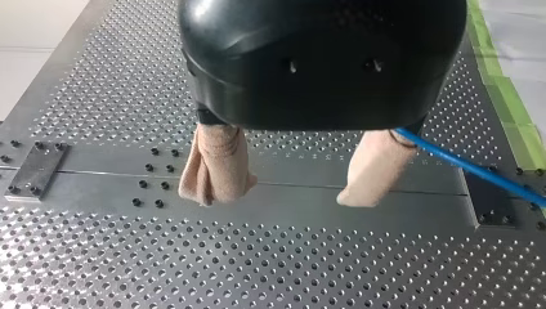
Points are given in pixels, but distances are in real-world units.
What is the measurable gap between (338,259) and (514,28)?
65.2cm

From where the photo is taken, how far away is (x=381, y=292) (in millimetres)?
449

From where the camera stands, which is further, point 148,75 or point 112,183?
point 148,75

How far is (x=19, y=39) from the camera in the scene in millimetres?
774

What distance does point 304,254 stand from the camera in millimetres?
478

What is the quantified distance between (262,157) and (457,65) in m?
0.416

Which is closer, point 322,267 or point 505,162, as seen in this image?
point 322,267

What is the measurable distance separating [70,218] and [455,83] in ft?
2.097

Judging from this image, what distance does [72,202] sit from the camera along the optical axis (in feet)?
1.713

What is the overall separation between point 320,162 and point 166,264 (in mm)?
250

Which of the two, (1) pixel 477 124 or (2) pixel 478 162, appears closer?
(2) pixel 478 162

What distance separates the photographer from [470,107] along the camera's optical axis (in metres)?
0.644

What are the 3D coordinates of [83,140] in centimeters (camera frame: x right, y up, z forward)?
(-29.3, 3.9, 59.2)

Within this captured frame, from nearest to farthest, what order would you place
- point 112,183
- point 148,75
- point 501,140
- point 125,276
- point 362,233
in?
point 125,276 → point 362,233 → point 112,183 → point 501,140 → point 148,75

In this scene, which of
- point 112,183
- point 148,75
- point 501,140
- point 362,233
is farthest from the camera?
point 148,75

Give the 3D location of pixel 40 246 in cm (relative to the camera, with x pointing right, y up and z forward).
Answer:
(-29.2, -9.8, 48.3)

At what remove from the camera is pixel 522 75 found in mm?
701

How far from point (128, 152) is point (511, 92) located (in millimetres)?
636

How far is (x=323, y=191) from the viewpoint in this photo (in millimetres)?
537

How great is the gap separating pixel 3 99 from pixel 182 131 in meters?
0.323

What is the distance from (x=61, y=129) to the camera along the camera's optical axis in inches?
23.90

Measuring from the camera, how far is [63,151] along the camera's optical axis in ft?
1.887

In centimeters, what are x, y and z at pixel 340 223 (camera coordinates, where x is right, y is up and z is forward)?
(8.2, -7.3, 50.5)
